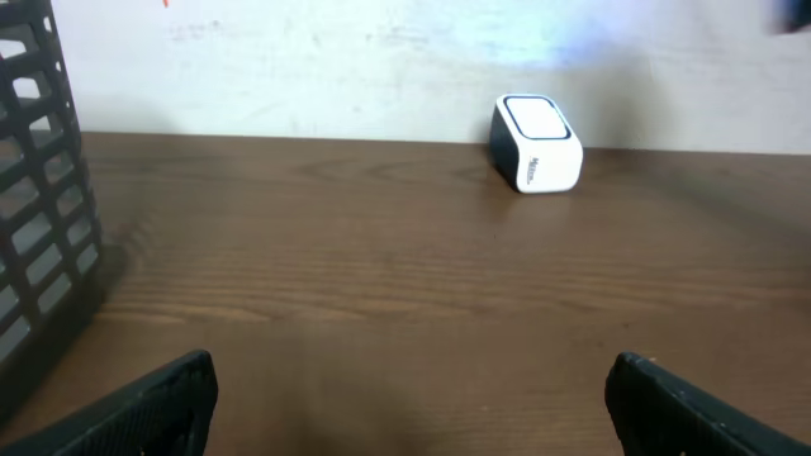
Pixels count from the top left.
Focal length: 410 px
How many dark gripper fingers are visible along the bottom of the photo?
Two fingers
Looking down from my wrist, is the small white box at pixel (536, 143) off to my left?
No.
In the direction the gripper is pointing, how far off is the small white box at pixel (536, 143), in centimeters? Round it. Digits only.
41
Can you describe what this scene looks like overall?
A brown wood-grain surface runs back to a pale, slightly marked wall or panel. A small white and black block-like object with rounded edges sits near the back, and part of a dark item with a grid of holes shows at the left. Two dark gripper fingers reach in from the bottom corners.
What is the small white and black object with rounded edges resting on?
It is resting on the brown wood-grain surface.
